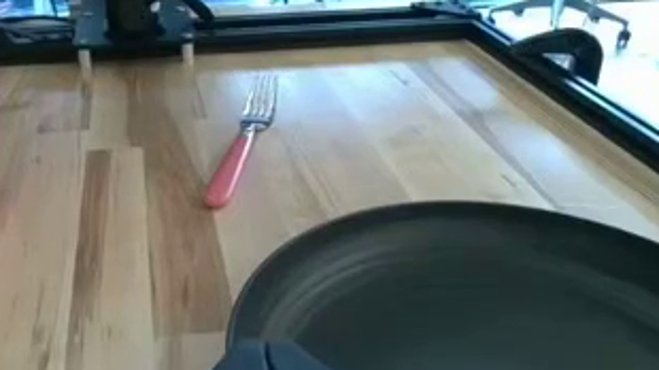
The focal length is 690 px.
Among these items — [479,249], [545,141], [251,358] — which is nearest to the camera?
[251,358]

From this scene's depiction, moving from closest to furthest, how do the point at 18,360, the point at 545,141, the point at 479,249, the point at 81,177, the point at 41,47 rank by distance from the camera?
1. the point at 18,360
2. the point at 479,249
3. the point at 81,177
4. the point at 545,141
5. the point at 41,47

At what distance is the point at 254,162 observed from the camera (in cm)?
52.9

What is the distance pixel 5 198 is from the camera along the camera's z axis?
456mm

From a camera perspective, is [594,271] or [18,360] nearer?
[18,360]

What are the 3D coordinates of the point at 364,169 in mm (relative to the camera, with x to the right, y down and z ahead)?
(23, -11, 529)

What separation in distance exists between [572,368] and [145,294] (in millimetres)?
219

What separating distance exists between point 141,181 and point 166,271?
118mm

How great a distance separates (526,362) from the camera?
1.123 ft

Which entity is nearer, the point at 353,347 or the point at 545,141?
the point at 353,347

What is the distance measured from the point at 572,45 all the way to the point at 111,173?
0.470 m

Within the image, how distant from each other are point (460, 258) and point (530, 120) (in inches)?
10.60

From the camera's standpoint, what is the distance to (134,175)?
1.629 ft

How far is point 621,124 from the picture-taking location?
0.605 meters

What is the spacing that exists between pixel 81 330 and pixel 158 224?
11.1 centimetres

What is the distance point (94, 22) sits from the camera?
736mm

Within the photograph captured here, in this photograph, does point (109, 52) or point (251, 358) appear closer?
point (251, 358)

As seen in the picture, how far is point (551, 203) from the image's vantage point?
1.640 ft

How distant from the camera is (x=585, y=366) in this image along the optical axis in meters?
0.342

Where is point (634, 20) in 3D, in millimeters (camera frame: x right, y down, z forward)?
(1618, -879, 4200)

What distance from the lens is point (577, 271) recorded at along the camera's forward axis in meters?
0.394

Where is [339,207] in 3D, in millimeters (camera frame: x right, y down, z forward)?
(4, 16, 474)

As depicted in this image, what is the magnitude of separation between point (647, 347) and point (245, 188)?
262 millimetres
